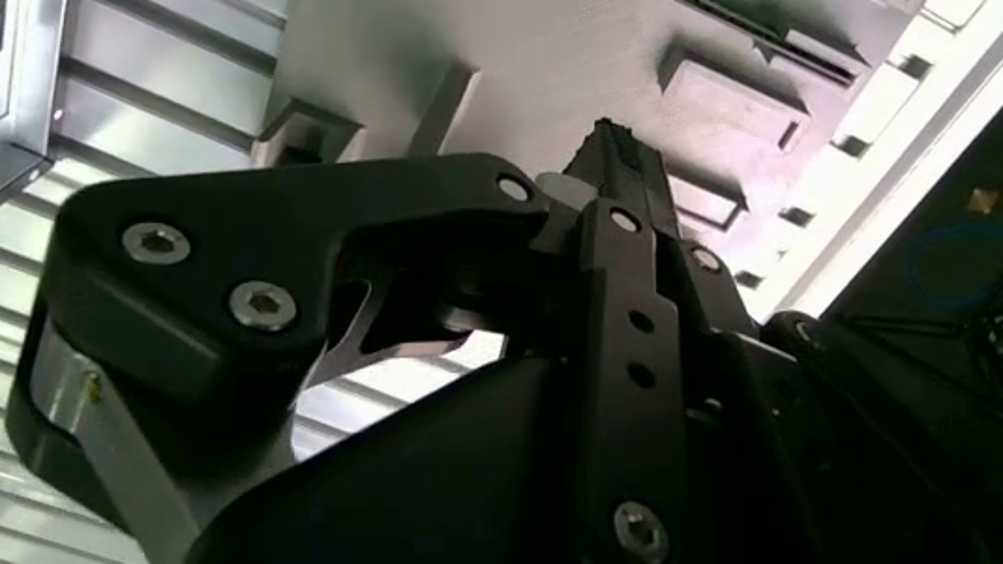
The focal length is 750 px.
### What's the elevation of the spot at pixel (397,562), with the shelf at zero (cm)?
25.1

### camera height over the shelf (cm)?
28.7

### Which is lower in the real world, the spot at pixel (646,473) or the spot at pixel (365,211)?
spot at pixel (365,211)

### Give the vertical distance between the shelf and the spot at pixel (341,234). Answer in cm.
21.3

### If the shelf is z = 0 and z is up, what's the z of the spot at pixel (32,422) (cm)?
23.1

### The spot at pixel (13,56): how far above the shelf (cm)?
1.7

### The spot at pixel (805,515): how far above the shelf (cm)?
23.8

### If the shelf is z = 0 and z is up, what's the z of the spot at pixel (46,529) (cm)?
0.0

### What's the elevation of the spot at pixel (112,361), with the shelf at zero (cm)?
23.4

